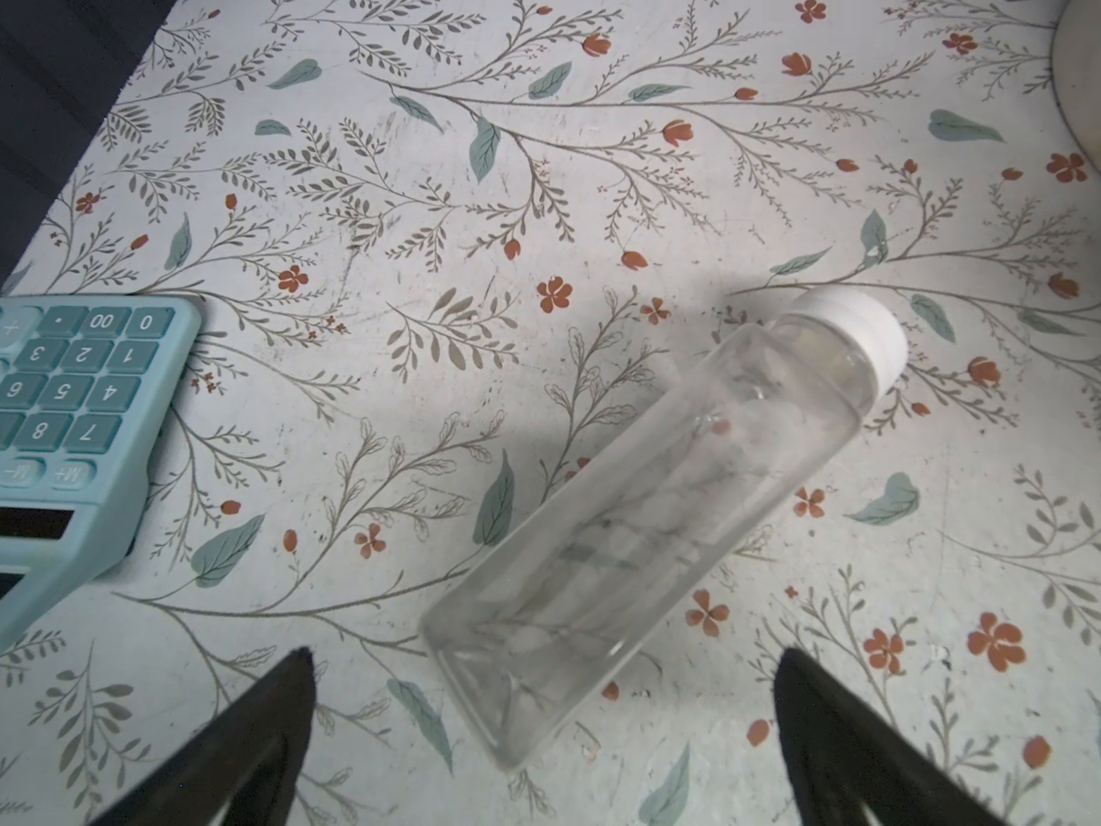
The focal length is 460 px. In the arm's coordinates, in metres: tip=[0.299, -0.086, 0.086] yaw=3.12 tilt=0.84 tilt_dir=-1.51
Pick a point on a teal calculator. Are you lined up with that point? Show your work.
Teal calculator: at (20, 425)
Spot straight below the gripper: (542, 675)
Gap right in the picture ≈ -0.215 m
Gap up in the picture ≈ 0.078 m
Picture right, in the arm's axes = (cos(yaw), sin(yaw)) = (cos(3.12), sin(3.12)) = (-1.000, 0.022)
Picture up, in the arm's axes = (-sin(yaw), cos(yaw)) = (-0.022, -1.000)
Move = gap right × picture right + gap up × picture up = -0.215 × (-1.000, 0.022) + 0.078 × (-0.022, -1.000) = (0.213, -0.083) m
Target = tip + move = (0.299, -0.086) + (0.213, -0.083) = (0.512, -0.169) m
Distance to move = √(0.213² + (-0.083)²) = 0.229 m
Lined up (within 0.02 m)? 0.229 ≥ 0.02, so no
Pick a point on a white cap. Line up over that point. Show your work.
White cap: at (846, 308)
Spot straight below the gripper: (542, 675)
Gap right in the picture ≈ 0.090 m
Gap up in the picture ≈ 0.091 m
Picture right, in the arm's axes = (cos(yaw), sin(yaw)) = (cos(3.12), sin(3.12)) = (-1.000, 0.022)
Picture up, in the arm's axes = (-sin(yaw), cos(yaw)) = (-0.022, -1.000)
Move = gap right × picture right + gap up × picture up = 0.090 × (-1.000, 0.022) + 0.091 × (-0.022, -1.000) = (-0.092, -0.089) m
Target = tip + move = (0.299, -0.086) + (-0.092, -0.089) = (0.207, -0.175) m
Distance to move = √((-0.092)² + (-0.089)²) = 0.128 m
Already lined up (within 0.02 m)? 0.128 ≥ 0.02, so no
